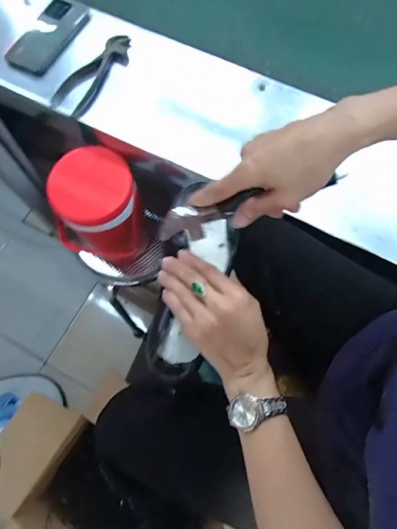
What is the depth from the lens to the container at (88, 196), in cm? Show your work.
Opposite edges: (102, 146), (103, 258)
True size across the view ~ 21.9 cm
Size in pixels = sqrt((103 - 102)**2 + (258 - 146)**2) = 112 px
Focal length ~ 350 px
Distance from the camera = focal length * true size / size in pixels = 350 * 21.9 / 112 = 68.4 cm
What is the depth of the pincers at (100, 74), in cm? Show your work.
Opposite edges: (117, 35), (53, 109)
True size across the view ~ 17.1 cm
Size in pixels = sqrt((117 - 53)**2 + (109 - 35)**2) = 98 px
Distance from the camera = focal length * true size / size in pixels = 350 * 17.1 / 98 = 61.1 cm
